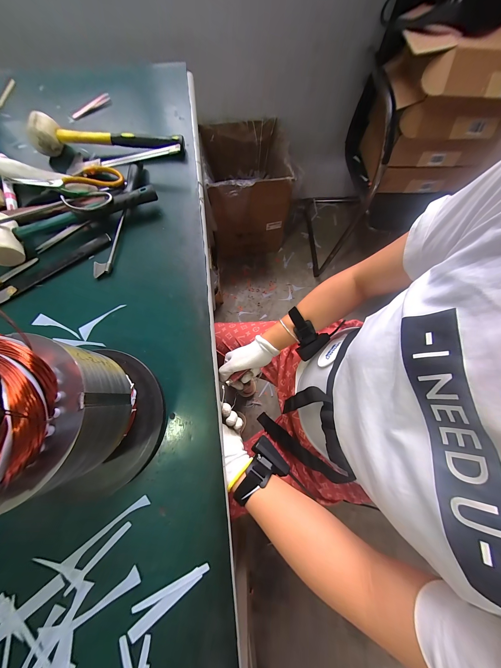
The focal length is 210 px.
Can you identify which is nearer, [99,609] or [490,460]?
[490,460]

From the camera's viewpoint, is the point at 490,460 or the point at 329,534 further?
the point at 329,534

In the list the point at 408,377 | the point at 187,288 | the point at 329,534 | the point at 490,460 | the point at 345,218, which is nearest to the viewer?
the point at 490,460

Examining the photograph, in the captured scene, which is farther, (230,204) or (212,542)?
(230,204)

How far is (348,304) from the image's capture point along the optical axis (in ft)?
1.24

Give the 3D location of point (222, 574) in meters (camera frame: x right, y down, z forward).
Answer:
(-0.035, 0.303, 0.271)

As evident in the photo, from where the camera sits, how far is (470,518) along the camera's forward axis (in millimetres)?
148

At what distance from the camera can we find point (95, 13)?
50.6 centimetres

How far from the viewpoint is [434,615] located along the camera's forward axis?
180mm

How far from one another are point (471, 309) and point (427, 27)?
940 mm

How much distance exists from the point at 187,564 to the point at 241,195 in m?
1.06

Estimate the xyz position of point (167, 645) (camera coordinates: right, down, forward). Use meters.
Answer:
(-0.097, 0.363, 0.250)

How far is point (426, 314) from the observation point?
19.8 cm

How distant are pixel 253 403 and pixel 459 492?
93.8 cm

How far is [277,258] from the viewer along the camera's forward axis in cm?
129.0

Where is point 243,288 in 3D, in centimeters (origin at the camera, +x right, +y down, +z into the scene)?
(-4.3, -26.1, 122.5)

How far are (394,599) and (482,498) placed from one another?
0.539 ft

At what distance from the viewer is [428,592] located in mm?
195

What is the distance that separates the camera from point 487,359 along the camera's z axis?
0.15 meters

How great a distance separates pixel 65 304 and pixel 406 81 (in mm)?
1092

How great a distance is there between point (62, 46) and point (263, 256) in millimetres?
958

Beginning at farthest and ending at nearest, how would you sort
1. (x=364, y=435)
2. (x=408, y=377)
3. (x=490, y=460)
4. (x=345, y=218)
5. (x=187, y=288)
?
(x=345, y=218)
(x=187, y=288)
(x=364, y=435)
(x=408, y=377)
(x=490, y=460)

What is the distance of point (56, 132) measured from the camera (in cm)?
41.7
